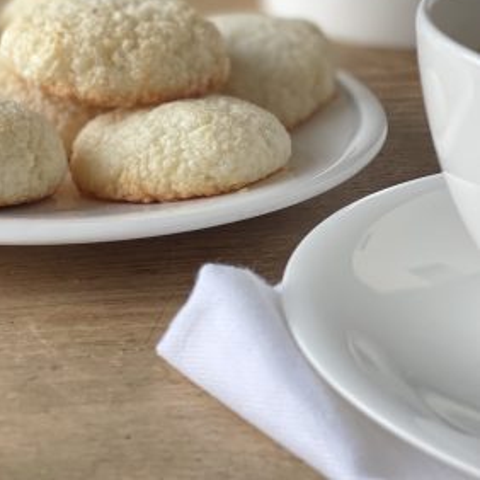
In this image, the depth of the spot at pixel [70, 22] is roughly 60.8 centimeters.
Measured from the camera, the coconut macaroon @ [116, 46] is 60.1 centimeters away.
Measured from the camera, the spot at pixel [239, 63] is 63.2 centimeters away.
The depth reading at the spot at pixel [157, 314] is 55.4 centimeters.
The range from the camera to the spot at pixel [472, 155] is 52.3 centimeters.
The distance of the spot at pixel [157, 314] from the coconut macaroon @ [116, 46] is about 7.8 centimeters.
